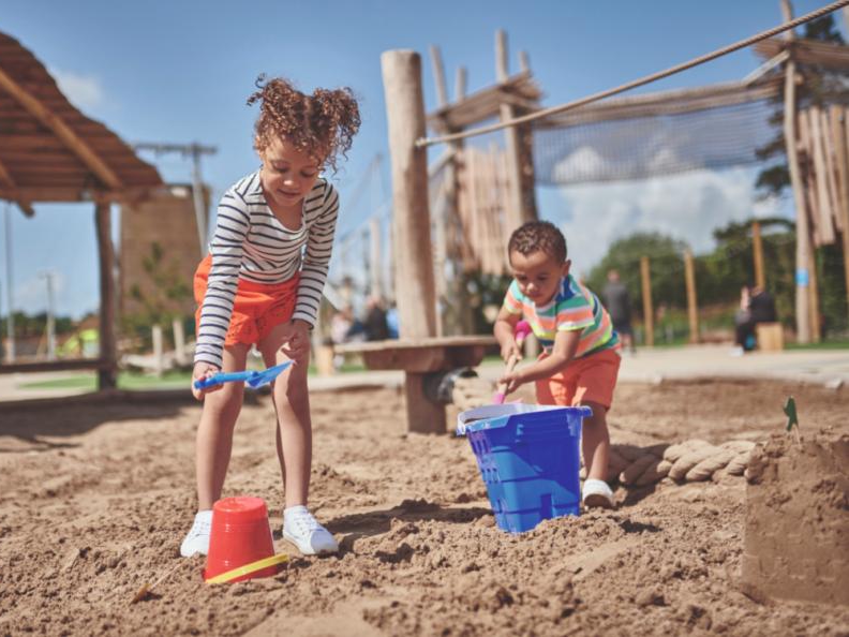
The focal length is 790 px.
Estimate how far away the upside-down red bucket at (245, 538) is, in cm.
202.9
